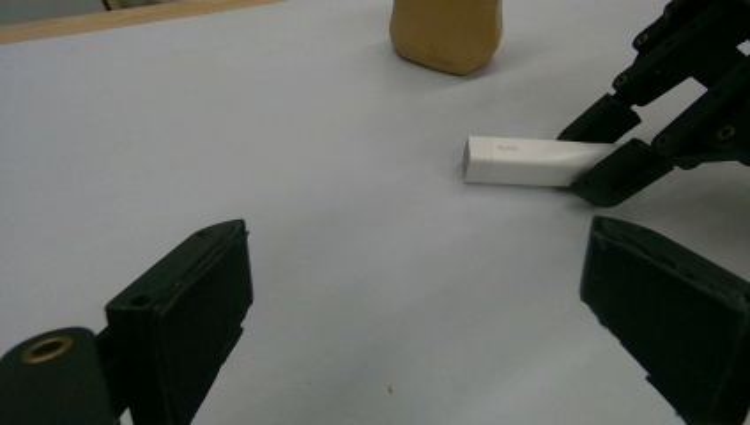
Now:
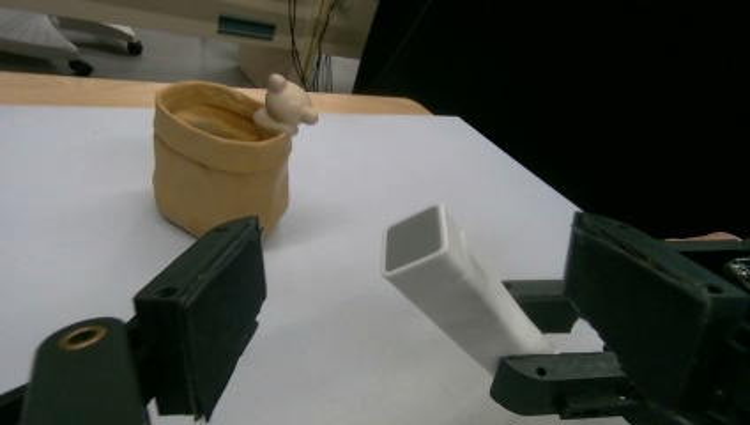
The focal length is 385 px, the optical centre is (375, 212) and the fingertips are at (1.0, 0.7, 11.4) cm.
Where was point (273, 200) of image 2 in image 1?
[495, 24]
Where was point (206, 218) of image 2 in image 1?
[445, 43]
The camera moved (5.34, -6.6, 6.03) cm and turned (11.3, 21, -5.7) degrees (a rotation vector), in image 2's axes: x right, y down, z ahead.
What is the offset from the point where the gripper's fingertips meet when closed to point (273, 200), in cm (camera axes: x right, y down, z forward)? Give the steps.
Match in image 1: (495, 24)
Lens distortion: small
Corrected for the turn = (495, 24) rotated by (-11.3, -21, 5.7) degrees = (359, 122)
Parallax in x = 359 − 273 = 86 px
Pixels from centre = 359 − 375 = -16 px
Depth = (focal length × move right − pixels from centre × move ahead) / parallax = (385 × 5.34 − (-16) × 6.03) / 86 = (2055.9 − (-96.48)) / 86 = 2152.38 / 86 = 25.0 cm
Right of the camera = (x − centre x) × depth / focal length = (273 − 375) × 25.0 / 385 = -6.6 cm
Down from the camera = (y − centre y) × depth / focal length = (200 − 212) × 25.0 / 385 = -0.8 cm
Offset = (right, down, depth) − fingertips = (-6.6, -0.8, 25.0) − (1.0, 0.7, 11.4) = (-7.6, -1.5, 13.6) cm
Would the fingertips close on that exact spot? no
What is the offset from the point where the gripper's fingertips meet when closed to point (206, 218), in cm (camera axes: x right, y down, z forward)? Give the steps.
Match in image 1: (445, 43)
Lens distortion: small
Corrected for the turn = (445, 43) rotated by (-11.3, -21, 5.7) degrees = (314, 129)
Parallax in x = 314 − 206 = 108 px
Pixels from centre = 314 − 375 = -61 px
Depth = (focal length × move right − pixels from centre × move ahead) / parallax = (385 × 5.34 − (-61) × 6.03) / 108 = (2055.9 − (-367.83)) / 108 = 2423.73 / 108 = 22.4 cm
Right of the camera = (x − centre x) × depth / focal length = (206 − 375) × 22.4 / 385 = -9.8 cm
Down from the camera = (y − centre y) × depth / focal length = (218 − 212) × 22.4 / 385 = 0.3 cm
Offset = (right, down, depth) − fingertips = (-9.8, 0.3, 22.4) − (1.0, 0.7, 11.4) = (-10.8, -0.4, 11.0) cm
Would the fingertips close on that exact spot? no
